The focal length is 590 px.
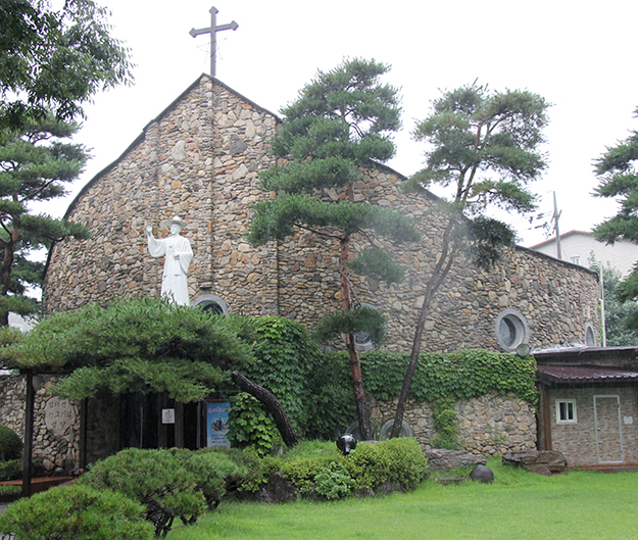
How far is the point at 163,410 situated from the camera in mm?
10086

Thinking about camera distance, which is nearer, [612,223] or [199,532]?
[199,532]

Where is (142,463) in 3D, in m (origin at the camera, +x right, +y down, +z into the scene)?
(-1.91, 2.09, 6.37)

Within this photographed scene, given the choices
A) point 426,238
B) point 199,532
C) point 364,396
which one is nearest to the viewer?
point 199,532

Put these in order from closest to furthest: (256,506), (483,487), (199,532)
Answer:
(199,532), (256,506), (483,487)

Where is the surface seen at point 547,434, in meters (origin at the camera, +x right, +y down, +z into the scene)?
(5.45, 3.92, 14.07)

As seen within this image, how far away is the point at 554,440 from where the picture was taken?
46.1ft

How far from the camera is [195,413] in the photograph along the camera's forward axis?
1366cm

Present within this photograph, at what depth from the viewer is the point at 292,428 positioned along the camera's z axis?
11297mm

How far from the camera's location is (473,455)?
1239cm

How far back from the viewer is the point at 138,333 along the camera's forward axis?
8344 millimetres

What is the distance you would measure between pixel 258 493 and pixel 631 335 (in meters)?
26.6

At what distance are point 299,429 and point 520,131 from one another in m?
8.59

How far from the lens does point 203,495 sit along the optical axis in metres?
6.83

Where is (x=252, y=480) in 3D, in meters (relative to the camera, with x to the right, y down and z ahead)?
(-1.08, 3.44, 9.65)

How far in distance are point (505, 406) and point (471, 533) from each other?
24.3ft

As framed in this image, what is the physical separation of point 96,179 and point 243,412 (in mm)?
10647

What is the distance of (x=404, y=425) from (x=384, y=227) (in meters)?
4.73

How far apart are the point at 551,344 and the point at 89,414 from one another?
541 inches

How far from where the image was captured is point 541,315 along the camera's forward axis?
18516mm

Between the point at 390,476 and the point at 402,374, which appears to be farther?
the point at 402,374

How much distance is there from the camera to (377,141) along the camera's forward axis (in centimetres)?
1361

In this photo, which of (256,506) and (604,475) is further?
(604,475)
